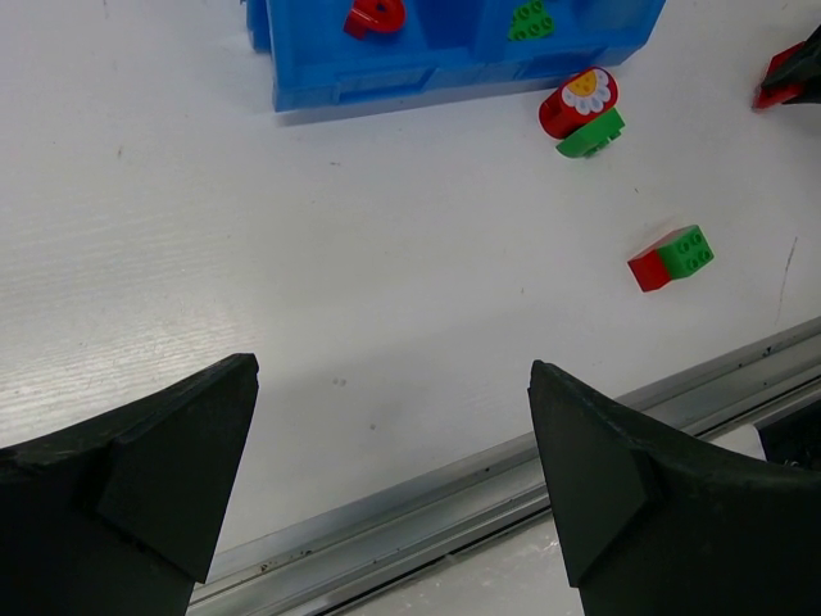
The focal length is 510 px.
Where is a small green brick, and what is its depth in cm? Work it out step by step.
Position in the image: (685, 253)
Opposite edges: (676, 237), (696, 271)
Span in pixels = sqrt((696 - 676)**2 + (271 - 237)**2) = 39 px
True span ~ 3.3 cm
Depth = focal length * true span / span in pixels = 510 * 3.3 / 39 = 43.2 cm
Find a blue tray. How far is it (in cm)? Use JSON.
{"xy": [452, 44], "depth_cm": 37.3}
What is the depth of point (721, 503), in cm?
5.7
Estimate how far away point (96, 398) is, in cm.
30.9
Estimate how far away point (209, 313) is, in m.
0.334
